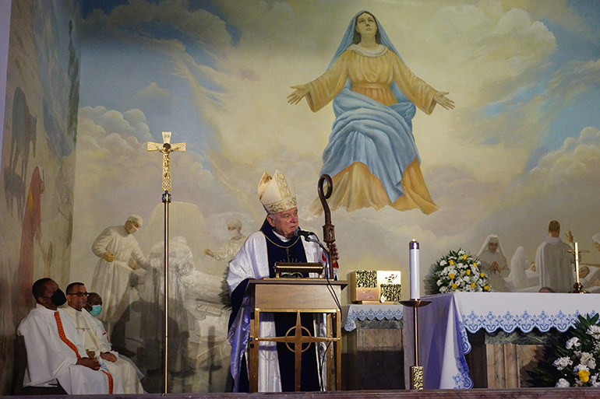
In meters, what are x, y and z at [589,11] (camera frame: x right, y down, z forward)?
(4.74, -3.09, 10.10)

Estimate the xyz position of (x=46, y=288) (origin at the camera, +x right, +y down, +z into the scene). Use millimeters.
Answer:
(-2278, 805, 5539)

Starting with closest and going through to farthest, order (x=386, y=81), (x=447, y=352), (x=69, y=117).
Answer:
1. (x=447, y=352)
2. (x=69, y=117)
3. (x=386, y=81)

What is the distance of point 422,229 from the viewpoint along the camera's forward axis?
9156 millimetres

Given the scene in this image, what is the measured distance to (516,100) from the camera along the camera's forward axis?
9.70 m

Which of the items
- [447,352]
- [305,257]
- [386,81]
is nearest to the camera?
[447,352]

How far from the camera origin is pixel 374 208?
911 cm

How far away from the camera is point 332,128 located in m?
9.23

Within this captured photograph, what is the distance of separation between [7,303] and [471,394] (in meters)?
4.22

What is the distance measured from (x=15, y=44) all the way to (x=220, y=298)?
4178 millimetres

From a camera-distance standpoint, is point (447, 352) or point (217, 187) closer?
point (447, 352)

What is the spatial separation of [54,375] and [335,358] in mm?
2565

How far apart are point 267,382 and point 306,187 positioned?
4409 mm

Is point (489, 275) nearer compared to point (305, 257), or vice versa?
point (305, 257)

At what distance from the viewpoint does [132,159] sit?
851cm

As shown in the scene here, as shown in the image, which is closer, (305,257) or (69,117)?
(305,257)

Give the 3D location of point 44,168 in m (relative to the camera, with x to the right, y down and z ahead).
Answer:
(-2.79, -0.34, 6.73)

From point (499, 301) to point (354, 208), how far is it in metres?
4.39

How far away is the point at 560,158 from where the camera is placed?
963cm

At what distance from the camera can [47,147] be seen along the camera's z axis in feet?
22.5

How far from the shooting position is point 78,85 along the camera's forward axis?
842 centimetres

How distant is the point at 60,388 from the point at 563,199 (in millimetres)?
7621

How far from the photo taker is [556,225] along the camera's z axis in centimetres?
944
